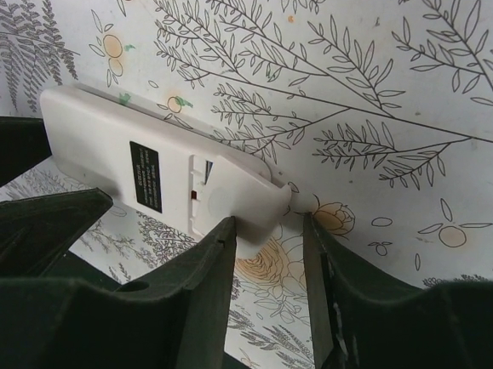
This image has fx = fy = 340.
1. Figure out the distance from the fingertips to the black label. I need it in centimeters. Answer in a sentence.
I estimate 6.7 centimeters.
